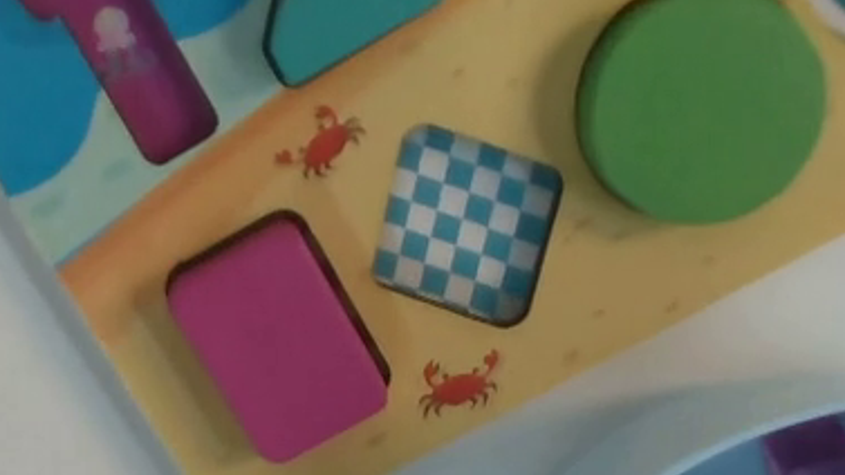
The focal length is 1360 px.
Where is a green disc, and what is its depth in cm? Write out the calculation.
Pixel: (702, 92)
Edge pixels: (579, 101), (828, 101)
Size in the image = 828 - 579 = 249 px
Physical size ~ 3.4 cm
Distance from the camera = focal length * physical size / size in the image = 1360 * 3.4 / 249 = 18.6 cm
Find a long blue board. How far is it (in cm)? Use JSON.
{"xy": [509, 122], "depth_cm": 19.8}
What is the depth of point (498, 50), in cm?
19.5
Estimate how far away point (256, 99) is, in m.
0.20
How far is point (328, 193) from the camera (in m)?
0.20
